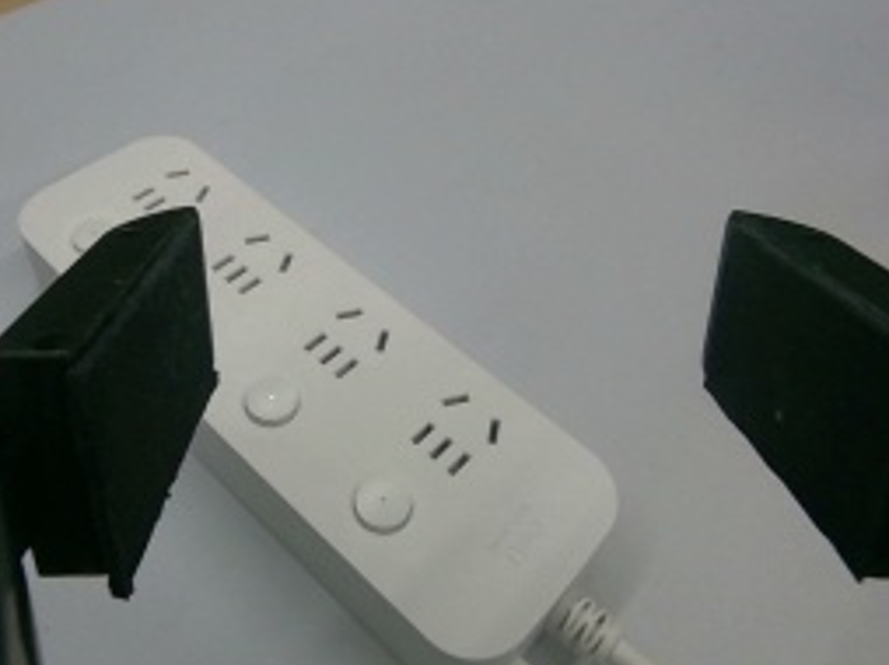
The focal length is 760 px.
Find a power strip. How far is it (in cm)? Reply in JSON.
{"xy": [439, 502], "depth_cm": 19.2}
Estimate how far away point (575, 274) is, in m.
0.288
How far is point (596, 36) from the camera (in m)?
0.395
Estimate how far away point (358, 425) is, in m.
0.204
